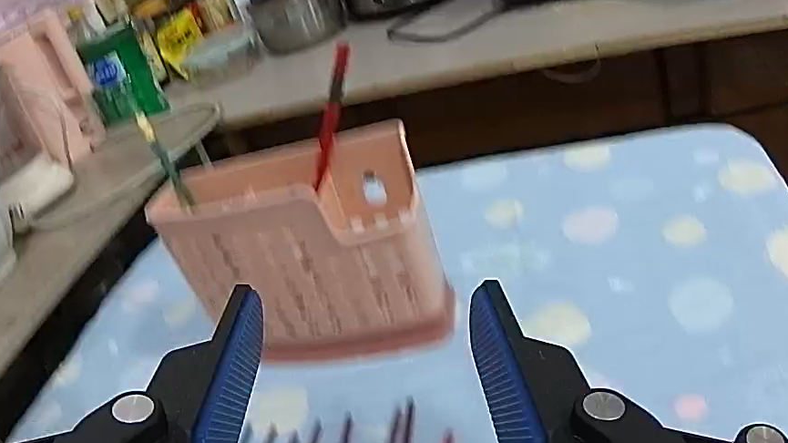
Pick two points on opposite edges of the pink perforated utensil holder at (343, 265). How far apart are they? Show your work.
Real size ≈ 15.9 cm
Edge pixels: (274, 148), (324, 357)
Size in pixels = √((324 - 274)² + (357 - 148)²) = 215 px
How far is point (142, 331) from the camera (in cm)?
50.6
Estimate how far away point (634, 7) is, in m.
0.750
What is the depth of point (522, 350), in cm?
8.9
